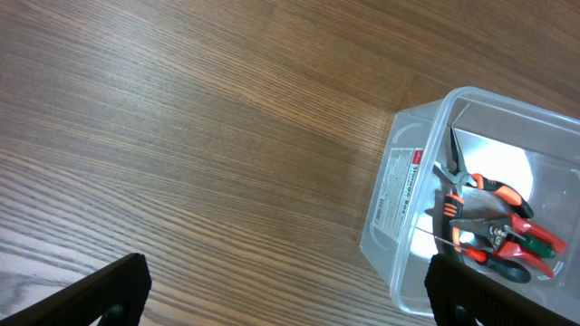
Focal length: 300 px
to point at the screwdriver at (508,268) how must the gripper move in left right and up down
252 millimetres right, then 183 millimetres down
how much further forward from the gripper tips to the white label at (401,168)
163 millimetres
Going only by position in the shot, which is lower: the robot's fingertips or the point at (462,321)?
the point at (462,321)
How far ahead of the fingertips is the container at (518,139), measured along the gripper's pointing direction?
253 millimetres
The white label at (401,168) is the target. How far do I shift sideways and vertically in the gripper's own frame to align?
100 millimetres right, then 47 millimetres down
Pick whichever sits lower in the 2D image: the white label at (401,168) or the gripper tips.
the gripper tips
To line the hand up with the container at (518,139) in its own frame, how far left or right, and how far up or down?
270 millimetres right, then 53 millimetres down
